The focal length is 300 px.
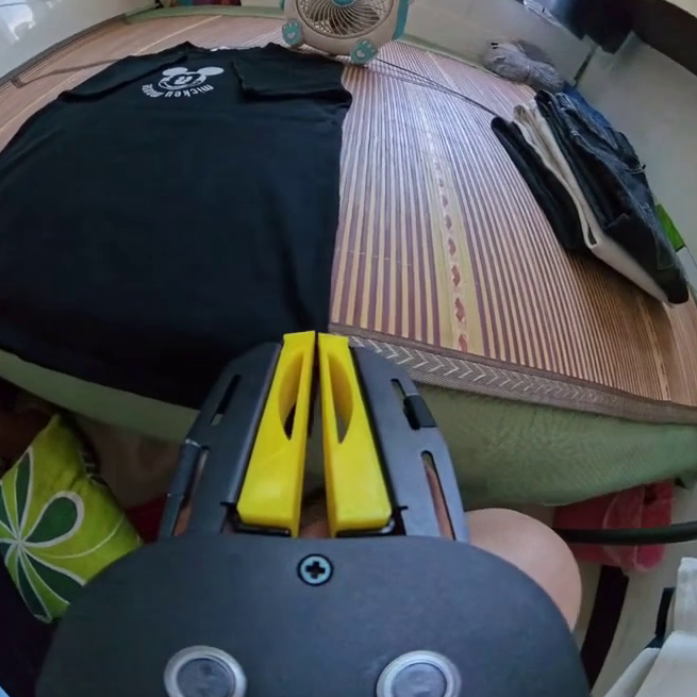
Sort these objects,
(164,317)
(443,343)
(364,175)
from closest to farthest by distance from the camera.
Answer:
(164,317)
(443,343)
(364,175)

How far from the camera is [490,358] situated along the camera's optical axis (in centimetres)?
37.4

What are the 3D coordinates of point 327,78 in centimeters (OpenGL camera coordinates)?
(-3.8, 72.6, -60.8)

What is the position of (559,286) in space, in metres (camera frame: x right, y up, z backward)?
(0.390, 0.108, -0.472)

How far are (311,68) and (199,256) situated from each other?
749mm

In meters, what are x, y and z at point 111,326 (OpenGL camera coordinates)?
(-0.292, 0.026, -0.296)

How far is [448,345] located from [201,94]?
29.67 inches

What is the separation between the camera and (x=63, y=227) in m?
0.306

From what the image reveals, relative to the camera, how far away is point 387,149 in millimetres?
524

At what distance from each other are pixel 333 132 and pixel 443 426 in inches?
22.11

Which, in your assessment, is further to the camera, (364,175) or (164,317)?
(364,175)

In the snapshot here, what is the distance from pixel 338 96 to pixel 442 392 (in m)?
0.703

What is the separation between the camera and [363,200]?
1.451ft

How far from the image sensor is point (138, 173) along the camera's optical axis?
1.209 feet

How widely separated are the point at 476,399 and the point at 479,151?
63.6 cm

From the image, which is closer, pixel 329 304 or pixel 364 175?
pixel 329 304

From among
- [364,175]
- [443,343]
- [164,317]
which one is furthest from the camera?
[364,175]

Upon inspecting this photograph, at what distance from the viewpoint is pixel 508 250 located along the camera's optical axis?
1.548ft

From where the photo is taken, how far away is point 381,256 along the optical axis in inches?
15.77

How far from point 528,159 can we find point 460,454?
75.3cm

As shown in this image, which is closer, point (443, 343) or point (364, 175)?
point (443, 343)

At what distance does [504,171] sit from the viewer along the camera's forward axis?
608mm

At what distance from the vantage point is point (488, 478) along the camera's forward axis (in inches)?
15.94
